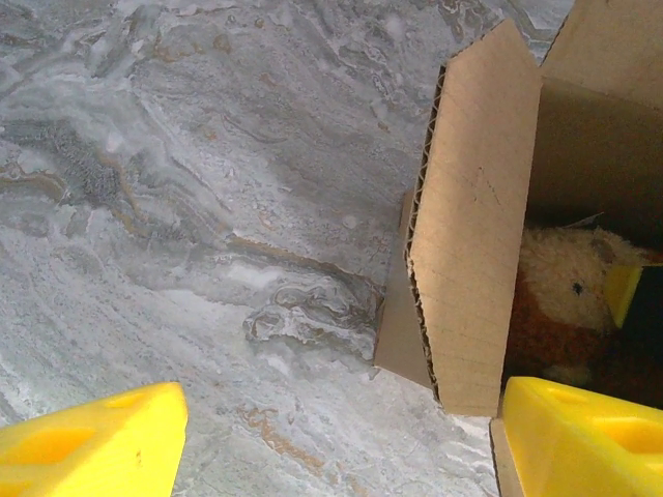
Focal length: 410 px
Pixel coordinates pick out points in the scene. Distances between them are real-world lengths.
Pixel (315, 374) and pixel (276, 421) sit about 4 centimetres from each other.
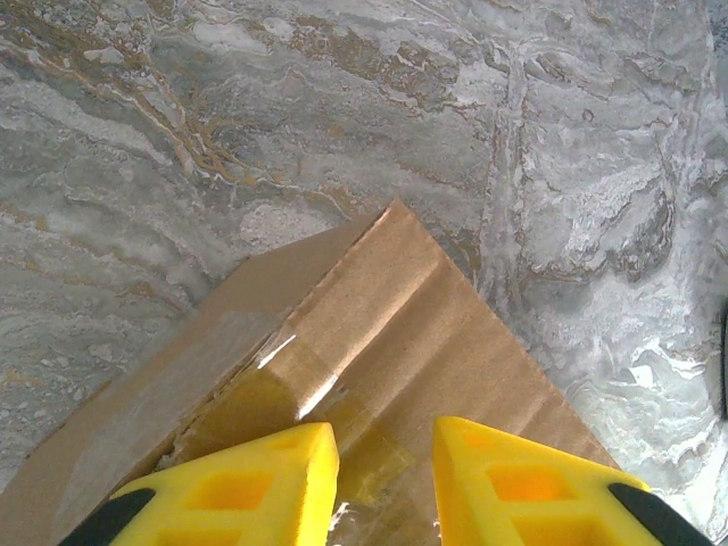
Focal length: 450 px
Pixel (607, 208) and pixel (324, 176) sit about 26 centimetres from each other.
